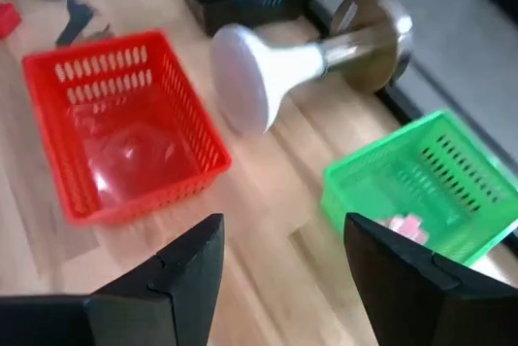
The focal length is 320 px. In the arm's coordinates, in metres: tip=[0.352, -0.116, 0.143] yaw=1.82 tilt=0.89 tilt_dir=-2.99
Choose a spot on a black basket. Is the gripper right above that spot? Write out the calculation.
Black basket: pixel (241, 15)
Going straight down, the gripper lands at: (249, 296)
Error right in the image ≈ -0.018 m
Error up in the image ≈ 0.290 m
Image right, in the arm's axes = (cos(yaw), sin(yaw)) = (cos(1.82), sin(1.82)) = (-0.247, 0.969)
Image up, in the arm's axes = (-sin(yaw), cos(yaw)) = (-0.969, -0.247)
Move = error right × image right + error up × image up = -0.018 × (-0.247, 0.969) + 0.290 × (-0.969, -0.247) = (-0.277, -0.089) m
Target = tip + move = (0.352, -0.116) + (-0.277, -0.089) = (0.075, -0.205) m
Length of the move = √((-0.277)² + (-0.089)²) = 0.291 m
Lined up (within 0.02 m)? 0.291 ≥ 0.02, so no
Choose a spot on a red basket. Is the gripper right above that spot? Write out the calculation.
Red basket: pixel (138, 152)
Going straight down, the gripper lands at: (249, 296)
Error right in the image ≈ -0.104 m
Error up in the image ≈ 0.118 m
Image right, in the arm's axes = (cos(yaw), sin(yaw)) = (cos(1.82), sin(1.82)) = (-0.247, 0.969)
Image up, in the arm's axes = (-sin(yaw), cos(yaw)) = (-0.969, -0.247)
Move = error right × image right + error up × image up = -0.104 × (-0.247, 0.969) + 0.118 × (-0.969, -0.247) = (-0.089, -0.130) m
Target = tip + move = (0.352, -0.116) + (-0.089, -0.130) = (0.263, -0.246) m
Length of the move = √((-0.089)² + (-0.130)²) = 0.158 m
Lined up (within 0.02 m)? 0.158 ≥ 0.02, so no
